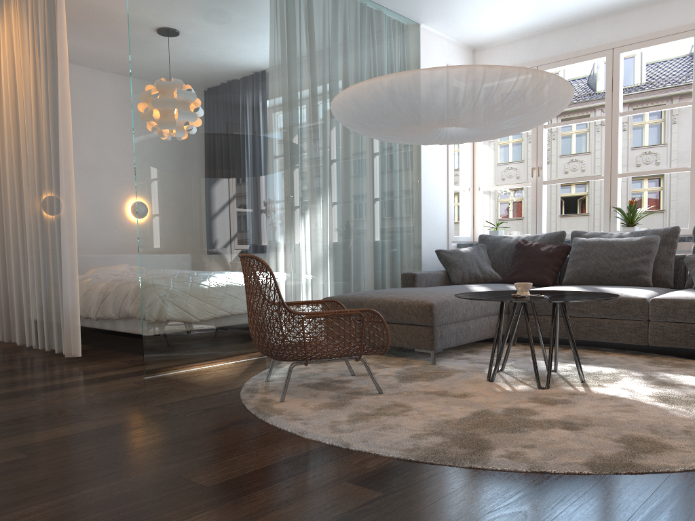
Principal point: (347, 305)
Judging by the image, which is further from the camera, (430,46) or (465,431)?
(430,46)

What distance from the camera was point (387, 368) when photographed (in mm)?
3658

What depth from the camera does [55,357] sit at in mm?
4386

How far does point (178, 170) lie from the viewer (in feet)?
12.0

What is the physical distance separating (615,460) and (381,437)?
816 mm

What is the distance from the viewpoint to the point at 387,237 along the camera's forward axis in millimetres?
5217

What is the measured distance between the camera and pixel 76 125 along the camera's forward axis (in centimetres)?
643

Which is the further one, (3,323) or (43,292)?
(3,323)

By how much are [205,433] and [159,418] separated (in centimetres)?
35

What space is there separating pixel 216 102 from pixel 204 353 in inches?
63.3

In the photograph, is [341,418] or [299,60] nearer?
[341,418]

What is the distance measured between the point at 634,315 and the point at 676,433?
1.75 meters

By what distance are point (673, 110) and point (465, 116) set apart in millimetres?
59794

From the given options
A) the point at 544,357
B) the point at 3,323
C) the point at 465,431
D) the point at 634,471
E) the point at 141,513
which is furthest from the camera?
the point at 3,323

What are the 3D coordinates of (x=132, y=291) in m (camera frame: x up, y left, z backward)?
(0.10, 1.54, -4.30)

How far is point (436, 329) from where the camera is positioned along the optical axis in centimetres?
377

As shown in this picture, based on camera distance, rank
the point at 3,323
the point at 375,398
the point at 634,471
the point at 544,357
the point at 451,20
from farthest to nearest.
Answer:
the point at 451,20, the point at 3,323, the point at 544,357, the point at 375,398, the point at 634,471

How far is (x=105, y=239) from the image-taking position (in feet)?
22.1

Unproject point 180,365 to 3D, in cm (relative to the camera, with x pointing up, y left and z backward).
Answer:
(-37, 103, -371)

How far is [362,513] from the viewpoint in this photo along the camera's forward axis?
1.62m

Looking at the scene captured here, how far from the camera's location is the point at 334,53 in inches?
182

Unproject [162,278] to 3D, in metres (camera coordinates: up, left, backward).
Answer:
(0.16, 1.11, -3.59)

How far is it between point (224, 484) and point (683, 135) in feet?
201
